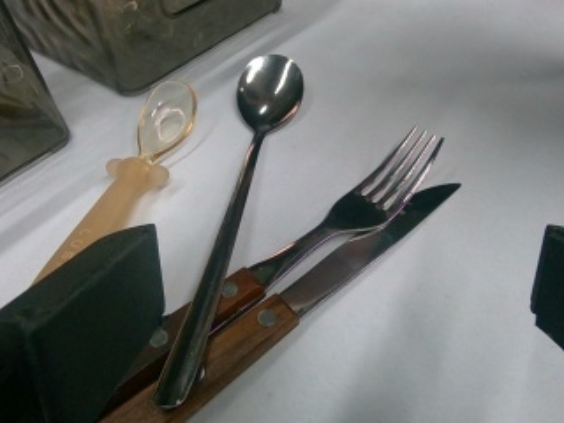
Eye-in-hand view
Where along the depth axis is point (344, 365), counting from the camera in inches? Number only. 5
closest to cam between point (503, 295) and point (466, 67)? point (503, 295)
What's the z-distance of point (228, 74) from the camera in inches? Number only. 9
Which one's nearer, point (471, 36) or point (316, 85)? point (316, 85)
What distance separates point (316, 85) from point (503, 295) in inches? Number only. 6
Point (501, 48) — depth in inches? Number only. 11
